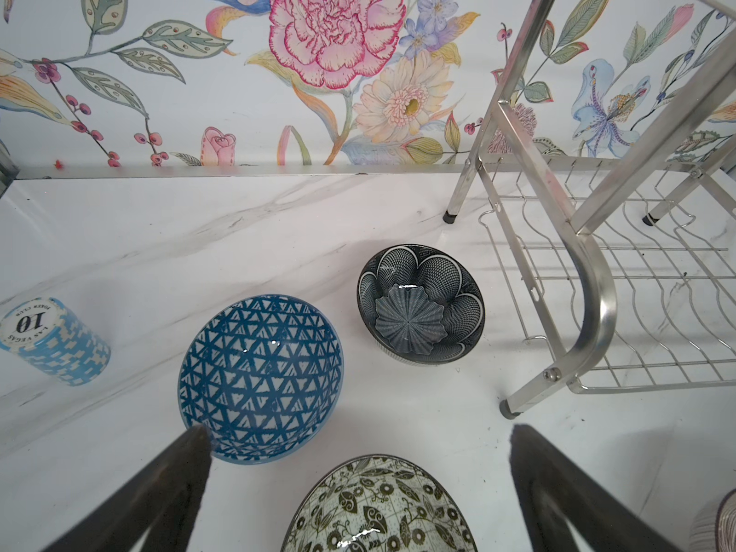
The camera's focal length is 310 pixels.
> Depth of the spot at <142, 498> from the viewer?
66 millimetres.
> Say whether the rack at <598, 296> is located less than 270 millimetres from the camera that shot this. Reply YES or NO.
YES.
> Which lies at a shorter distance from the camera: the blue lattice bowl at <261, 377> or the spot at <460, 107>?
The blue lattice bowl at <261, 377>.
